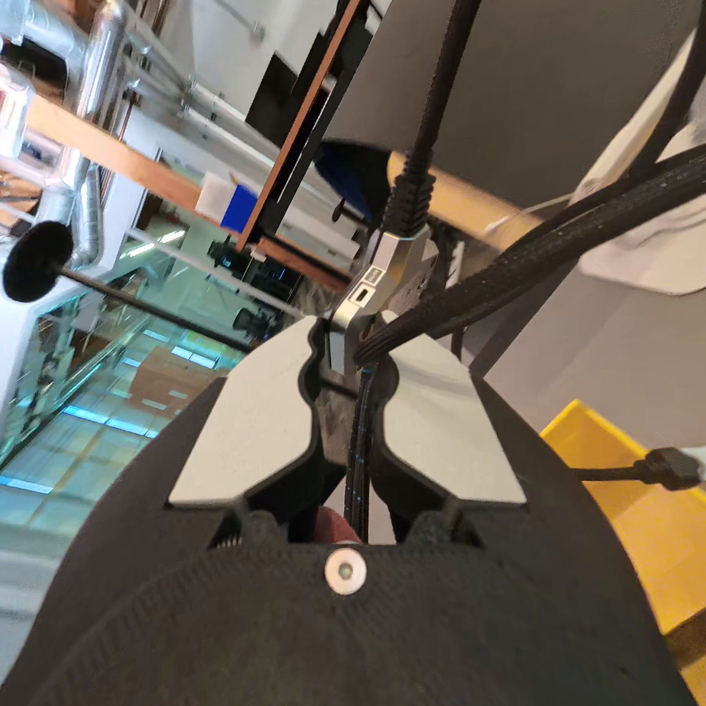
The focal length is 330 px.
For this image, determine the depth of point [431, 477]. (in cm) Tell me briefly.
=> Depth: 6.7 centimetres.
is point [253, 502] nearer to camera compared to point [282, 360]
Write 1 for yes and 0 for no.
=> 1
How far from point [253, 502] is point [297, 444]? (in cm) Tell me briefly.
=> Roughly 1.4 centimetres.
Could you estimate how far point [297, 444] is from the camera? (in cm) Tell me briefly.
=> I'd say 7.3 centimetres.
More than 200 centimetres between the camera and point [164, 409]? Write 1 for yes and 0 for no.
=> 1
need distance point [282, 360] to point [222, 138]
(in cm) Tell me briefly.
=> My estimate is 456.7 centimetres.
Which is at less depth: point [222, 138] or point [277, 133]? Tell me briefly.
=> That would be point [277, 133].
